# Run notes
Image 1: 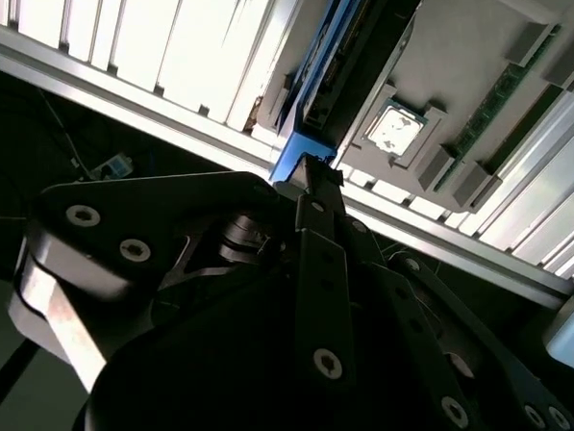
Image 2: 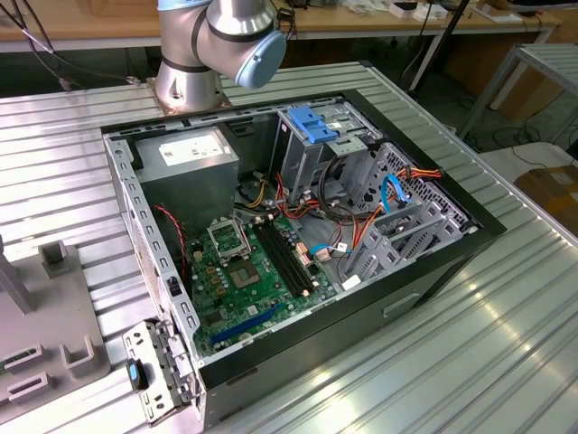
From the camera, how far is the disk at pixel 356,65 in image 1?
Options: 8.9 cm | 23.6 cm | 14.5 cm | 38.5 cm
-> 14.5 cm
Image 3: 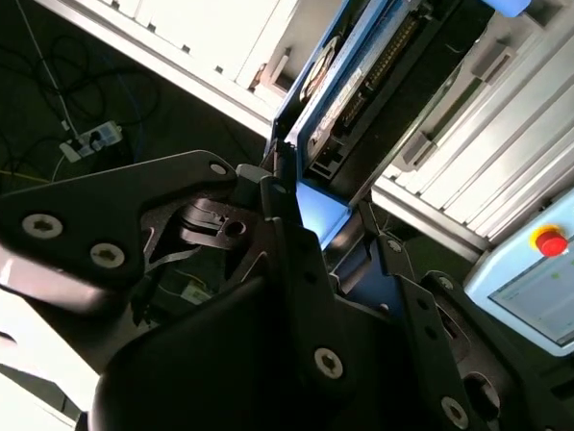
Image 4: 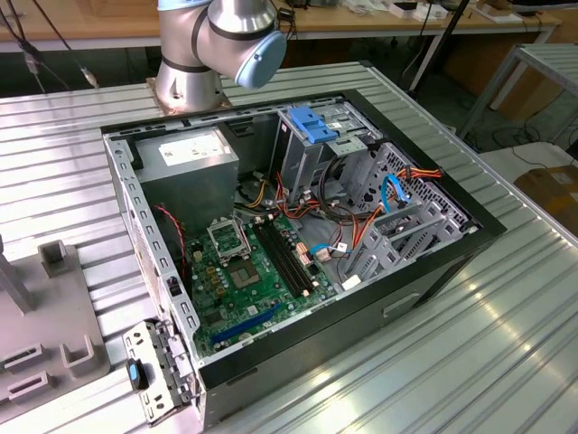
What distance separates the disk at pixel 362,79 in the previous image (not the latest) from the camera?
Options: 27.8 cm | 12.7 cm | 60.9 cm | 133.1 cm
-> 12.7 cm
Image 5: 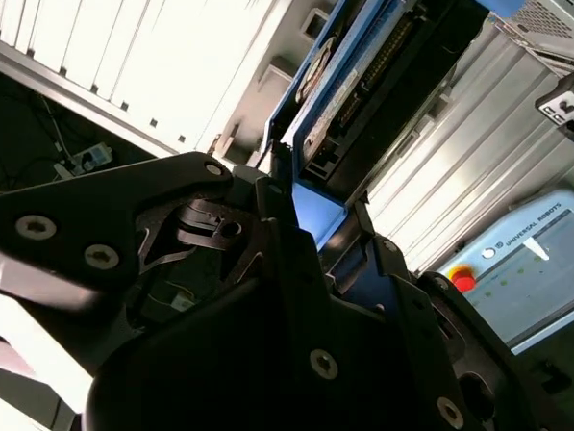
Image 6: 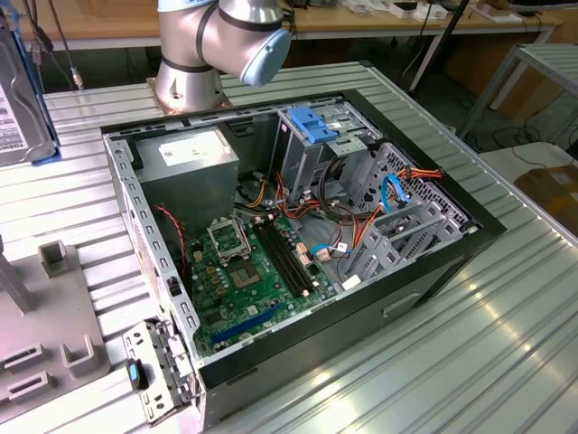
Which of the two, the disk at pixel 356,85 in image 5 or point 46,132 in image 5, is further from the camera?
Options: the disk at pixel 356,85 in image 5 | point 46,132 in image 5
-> point 46,132 in image 5
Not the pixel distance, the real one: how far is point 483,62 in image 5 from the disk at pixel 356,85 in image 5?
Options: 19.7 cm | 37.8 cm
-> 37.8 cm
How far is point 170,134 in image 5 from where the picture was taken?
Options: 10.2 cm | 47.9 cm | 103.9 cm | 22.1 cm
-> 47.9 cm
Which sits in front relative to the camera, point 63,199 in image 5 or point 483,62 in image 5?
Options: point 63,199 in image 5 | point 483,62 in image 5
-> point 63,199 in image 5
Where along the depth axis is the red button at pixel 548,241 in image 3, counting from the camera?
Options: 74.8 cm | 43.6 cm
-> 43.6 cm
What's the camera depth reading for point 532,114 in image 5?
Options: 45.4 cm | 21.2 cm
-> 45.4 cm
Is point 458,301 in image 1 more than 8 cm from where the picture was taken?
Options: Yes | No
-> Yes
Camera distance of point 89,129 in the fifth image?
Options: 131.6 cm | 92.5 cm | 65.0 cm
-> 131.6 cm
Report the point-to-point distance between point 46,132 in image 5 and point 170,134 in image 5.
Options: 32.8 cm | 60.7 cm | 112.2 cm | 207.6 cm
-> 112.2 cm
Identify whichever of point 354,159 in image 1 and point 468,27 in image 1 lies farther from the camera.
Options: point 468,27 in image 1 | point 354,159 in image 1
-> point 354,159 in image 1
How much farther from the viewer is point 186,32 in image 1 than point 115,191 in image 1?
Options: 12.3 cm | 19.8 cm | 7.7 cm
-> 19.8 cm
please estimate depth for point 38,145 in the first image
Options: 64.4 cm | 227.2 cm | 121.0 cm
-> 121.0 cm
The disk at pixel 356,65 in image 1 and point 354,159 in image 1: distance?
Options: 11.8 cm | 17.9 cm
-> 17.9 cm
